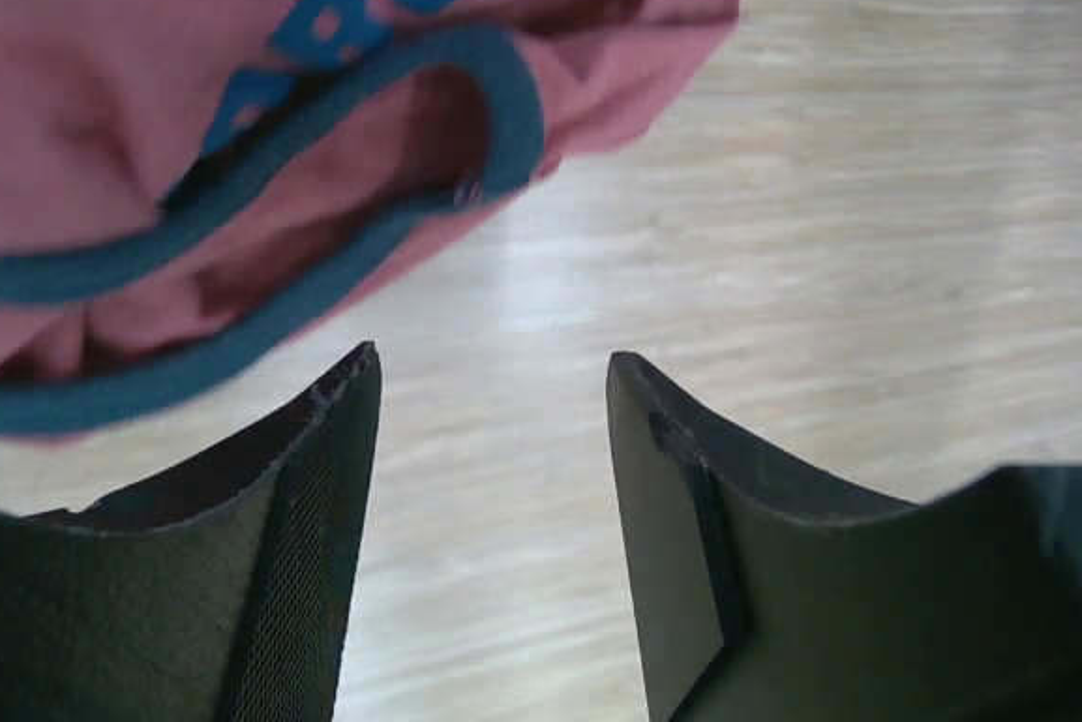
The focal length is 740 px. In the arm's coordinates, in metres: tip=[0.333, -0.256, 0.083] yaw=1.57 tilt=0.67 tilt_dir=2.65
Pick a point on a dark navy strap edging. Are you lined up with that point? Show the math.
Dark navy strap edging: at (29, 411)
Spot straight below the gripper: (419, 274)
Offset right in the image ≈ -0.098 m
Offset up in the image ≈ -0.019 m
Image right, in the arm's axes = (cos(yaw), sin(yaw)) = (cos(1.57), sin(1.57)) = (0.001, 1.000)
Image up, in the arm's axes = (-sin(yaw), cos(yaw)) = (-1.000, 0.001)
Move = offset right × image right + offset up × image up = -0.098 × (0.001, 1.000) + (-0.019) × (-1.000, 0.001) = (0.019, -0.098) m
Target = tip + move = (0.333, -0.256) + (0.019, -0.098) = (0.352, -0.354) m
Length of the move = √(0.019² + (-0.098)²) = 0.100 m
Lined up (within 0.02 m)? 0.100 ≥ 0.02, so no
